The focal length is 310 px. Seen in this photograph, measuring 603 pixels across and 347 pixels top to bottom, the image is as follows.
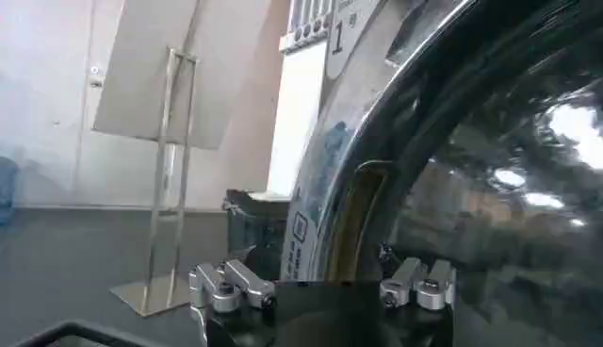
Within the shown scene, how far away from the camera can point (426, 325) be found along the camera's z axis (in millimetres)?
128
